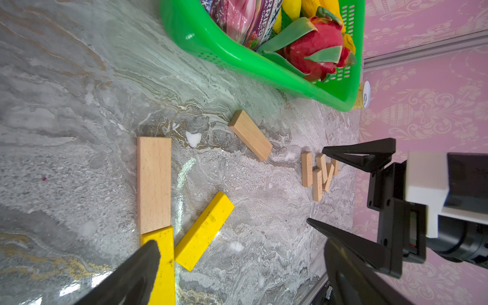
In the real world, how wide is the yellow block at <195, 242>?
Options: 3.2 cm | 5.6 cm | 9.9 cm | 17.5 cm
3.2 cm
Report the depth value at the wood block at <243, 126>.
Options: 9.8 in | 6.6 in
9.8 in
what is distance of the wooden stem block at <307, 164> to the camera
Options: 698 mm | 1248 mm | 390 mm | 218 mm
390 mm
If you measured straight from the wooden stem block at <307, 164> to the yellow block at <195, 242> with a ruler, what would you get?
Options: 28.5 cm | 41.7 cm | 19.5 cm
28.5 cm
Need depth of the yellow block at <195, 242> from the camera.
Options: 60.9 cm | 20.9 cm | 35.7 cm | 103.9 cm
20.9 cm
